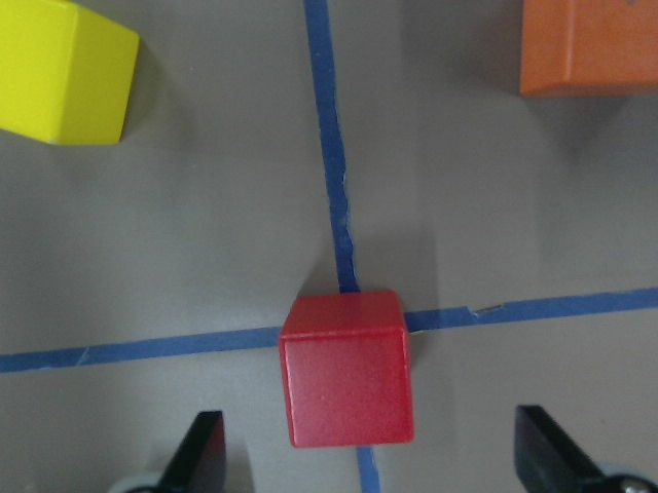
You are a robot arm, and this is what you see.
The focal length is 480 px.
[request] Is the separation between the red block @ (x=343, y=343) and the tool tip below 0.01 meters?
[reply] No.
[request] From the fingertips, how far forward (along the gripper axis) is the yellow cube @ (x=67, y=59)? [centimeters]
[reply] Roughly 1.8 centimeters ahead of the tips.
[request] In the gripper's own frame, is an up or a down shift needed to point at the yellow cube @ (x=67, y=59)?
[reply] You'd move up.
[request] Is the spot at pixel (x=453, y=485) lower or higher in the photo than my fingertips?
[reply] The spot at pixel (x=453, y=485) is lower in the photo.
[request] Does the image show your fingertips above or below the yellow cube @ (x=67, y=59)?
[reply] In the image, the fingertips are below the yellow cube @ (x=67, y=59).
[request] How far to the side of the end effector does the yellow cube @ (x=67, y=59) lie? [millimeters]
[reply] About 103 millimeters to the left, I think.
